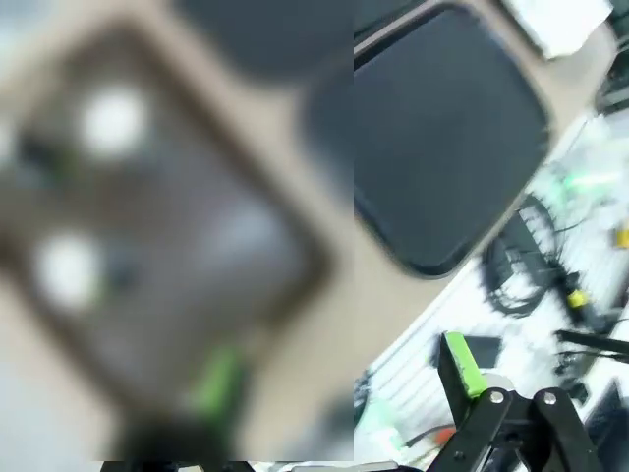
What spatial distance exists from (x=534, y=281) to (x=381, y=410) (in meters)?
0.397

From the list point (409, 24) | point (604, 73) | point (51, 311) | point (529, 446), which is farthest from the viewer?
point (604, 73)

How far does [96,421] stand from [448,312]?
553mm

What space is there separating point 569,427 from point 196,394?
1.155 ft

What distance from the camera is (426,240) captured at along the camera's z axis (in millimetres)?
401

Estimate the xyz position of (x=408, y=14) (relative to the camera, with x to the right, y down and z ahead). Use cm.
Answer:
(11.4, -31.5, 38.4)

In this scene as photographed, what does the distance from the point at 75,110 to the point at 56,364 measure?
28.1 centimetres

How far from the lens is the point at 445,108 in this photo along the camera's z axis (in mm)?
401

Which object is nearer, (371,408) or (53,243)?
(53,243)

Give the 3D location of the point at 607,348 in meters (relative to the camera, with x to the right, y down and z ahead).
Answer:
(0.484, 0.160, 0.447)

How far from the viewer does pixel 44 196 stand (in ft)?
0.974

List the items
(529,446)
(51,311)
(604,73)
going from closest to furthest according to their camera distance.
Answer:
(529,446)
(51,311)
(604,73)

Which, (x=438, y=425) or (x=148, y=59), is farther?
(x=438, y=425)

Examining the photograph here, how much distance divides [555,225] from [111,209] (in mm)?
786

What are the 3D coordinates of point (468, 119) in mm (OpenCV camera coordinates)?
(190, -174, 411)

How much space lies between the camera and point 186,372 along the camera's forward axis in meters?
0.339

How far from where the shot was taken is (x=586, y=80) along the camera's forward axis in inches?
18.72

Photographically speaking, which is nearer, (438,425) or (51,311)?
(51,311)

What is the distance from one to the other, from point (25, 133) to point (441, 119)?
0.501 metres

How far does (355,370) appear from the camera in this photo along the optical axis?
0.388m

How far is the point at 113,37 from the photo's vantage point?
1.002 feet

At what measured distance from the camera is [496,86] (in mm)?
421

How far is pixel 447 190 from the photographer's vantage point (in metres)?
0.406
